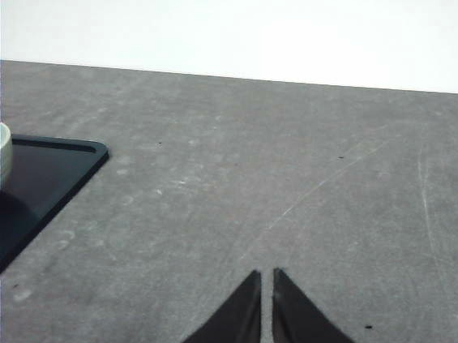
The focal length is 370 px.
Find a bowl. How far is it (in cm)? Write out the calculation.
Pixel: (6, 145)
Endpoints: (6, 125), (6, 182)
Span in the image = 182 - 125 = 57 px
True span ≈ 4.9 cm
Depth = focal length × true span / span in the image = 370 × 4.9 / 57 = 31.8 cm
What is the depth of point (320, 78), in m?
0.69
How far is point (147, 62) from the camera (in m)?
0.69
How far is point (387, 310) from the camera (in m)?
0.26
